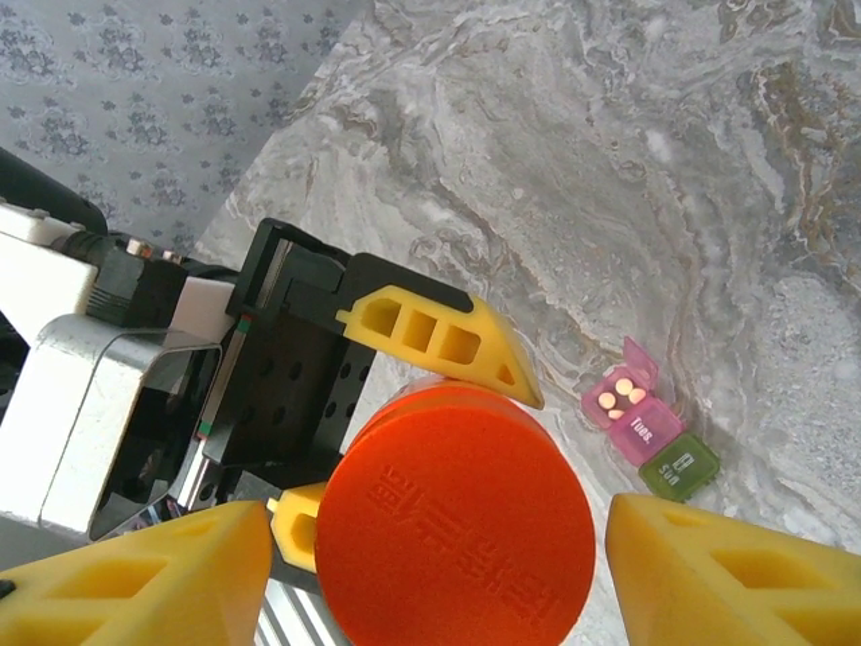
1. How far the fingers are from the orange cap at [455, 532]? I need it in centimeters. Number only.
0.5
